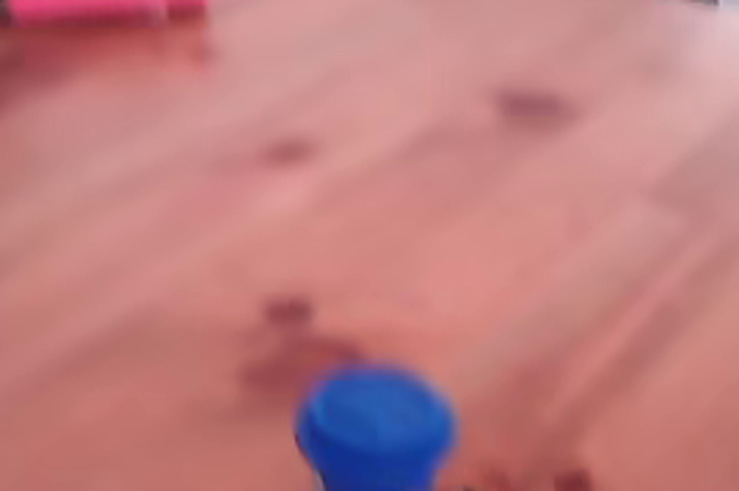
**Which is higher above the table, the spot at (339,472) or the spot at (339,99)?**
It's the spot at (339,472).

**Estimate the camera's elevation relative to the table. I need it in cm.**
It's 21.8 cm up.

